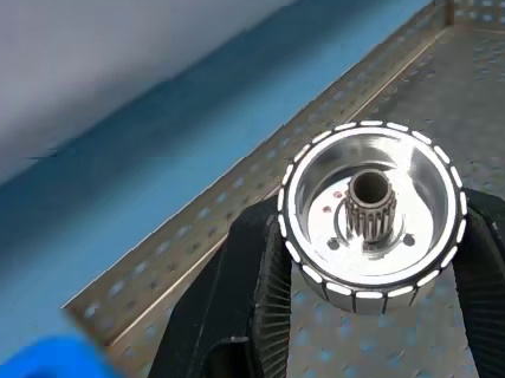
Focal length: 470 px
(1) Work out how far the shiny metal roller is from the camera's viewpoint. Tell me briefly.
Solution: Depth: 8.5 centimetres.
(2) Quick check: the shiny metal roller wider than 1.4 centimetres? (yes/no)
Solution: yes
